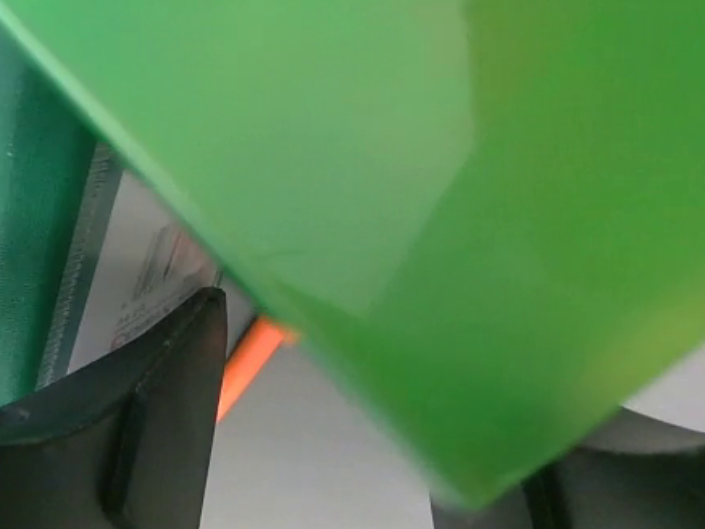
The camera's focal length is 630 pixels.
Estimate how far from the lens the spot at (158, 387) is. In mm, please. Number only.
92
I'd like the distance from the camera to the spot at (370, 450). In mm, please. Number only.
183
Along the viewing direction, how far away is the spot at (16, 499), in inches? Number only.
2
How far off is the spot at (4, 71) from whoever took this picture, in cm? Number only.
8
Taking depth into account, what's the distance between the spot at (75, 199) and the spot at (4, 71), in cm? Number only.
2
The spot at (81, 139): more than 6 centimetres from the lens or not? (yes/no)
Yes
